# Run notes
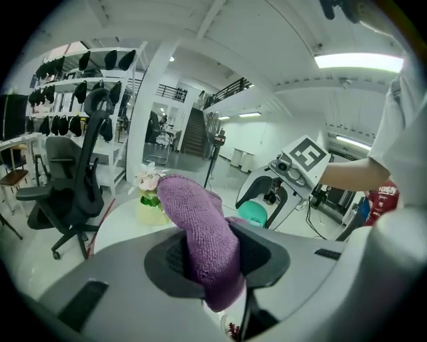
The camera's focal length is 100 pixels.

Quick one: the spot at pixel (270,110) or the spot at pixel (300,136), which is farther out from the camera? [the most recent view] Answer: spot at pixel (270,110)
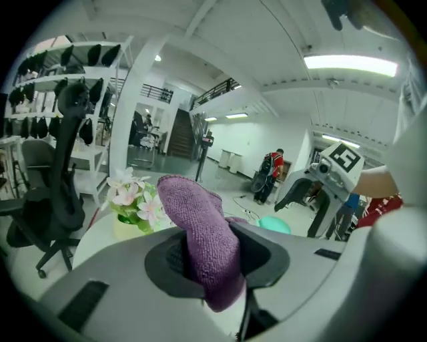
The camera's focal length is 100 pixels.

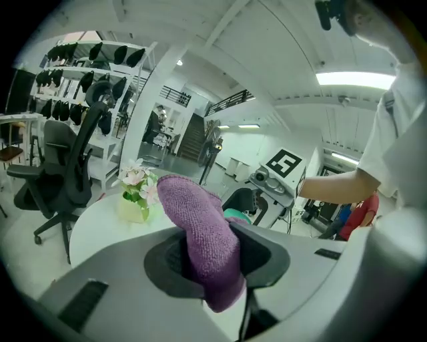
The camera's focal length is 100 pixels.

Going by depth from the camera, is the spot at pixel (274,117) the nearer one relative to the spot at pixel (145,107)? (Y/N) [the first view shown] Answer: N.
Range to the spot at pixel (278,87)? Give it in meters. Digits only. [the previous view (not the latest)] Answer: 1.62
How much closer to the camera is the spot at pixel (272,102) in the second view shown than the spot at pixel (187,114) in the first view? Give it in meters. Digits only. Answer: 0.95
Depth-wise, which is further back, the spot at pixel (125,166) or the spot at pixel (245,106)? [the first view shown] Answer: spot at pixel (245,106)
